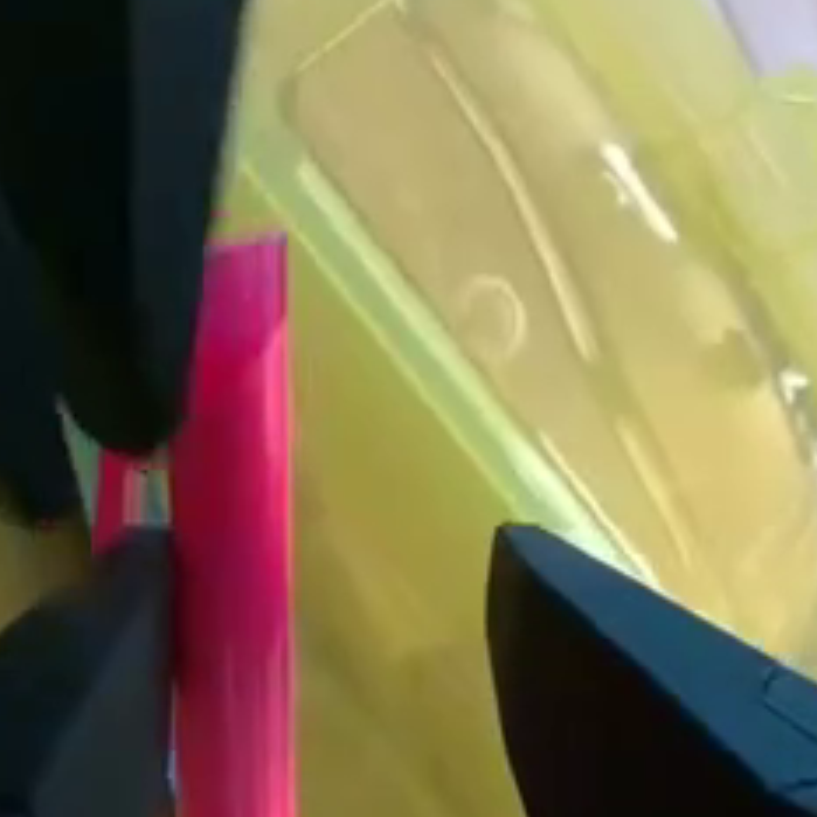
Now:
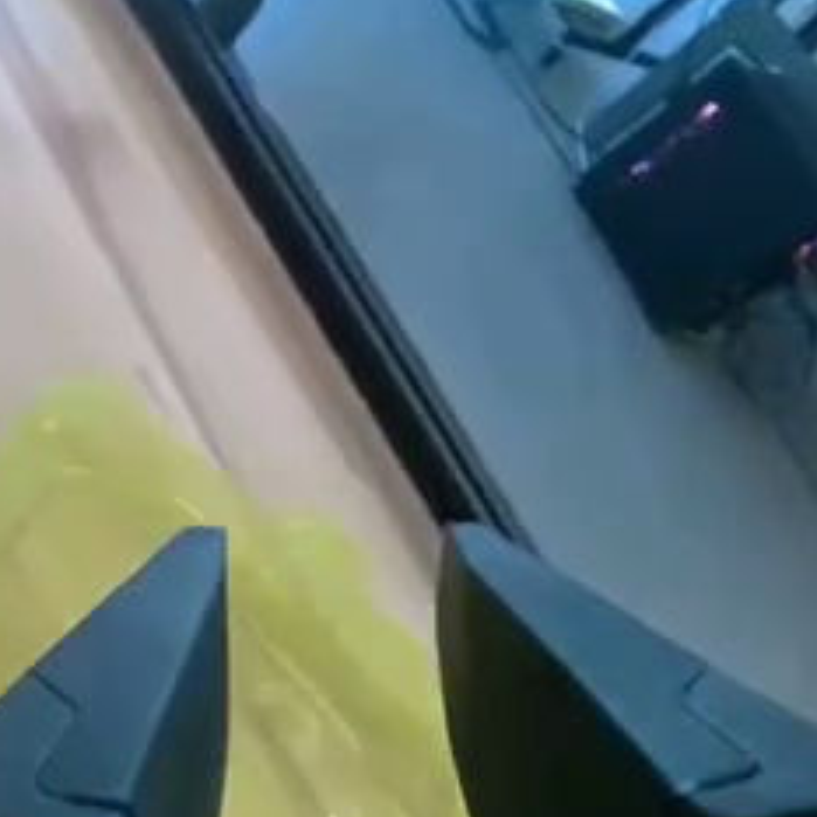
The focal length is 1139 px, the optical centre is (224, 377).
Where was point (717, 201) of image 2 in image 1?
out of view
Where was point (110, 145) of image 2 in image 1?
out of view
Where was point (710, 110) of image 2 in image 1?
out of view
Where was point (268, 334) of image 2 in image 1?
out of view
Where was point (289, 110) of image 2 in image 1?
out of view
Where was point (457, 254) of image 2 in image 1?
out of view
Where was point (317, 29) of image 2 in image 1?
out of view
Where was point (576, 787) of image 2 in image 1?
on the gripper
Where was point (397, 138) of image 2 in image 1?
out of view
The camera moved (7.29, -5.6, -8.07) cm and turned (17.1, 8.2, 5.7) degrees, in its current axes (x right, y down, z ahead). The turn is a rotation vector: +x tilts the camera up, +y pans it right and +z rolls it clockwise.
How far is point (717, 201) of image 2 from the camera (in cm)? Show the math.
In image 1: out of view, so can't triangulate
Estimated depth ~ 262.5 cm
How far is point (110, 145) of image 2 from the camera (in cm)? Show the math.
In image 1: out of view, so can't triangulate
Estimated depth ~ 47.6 cm
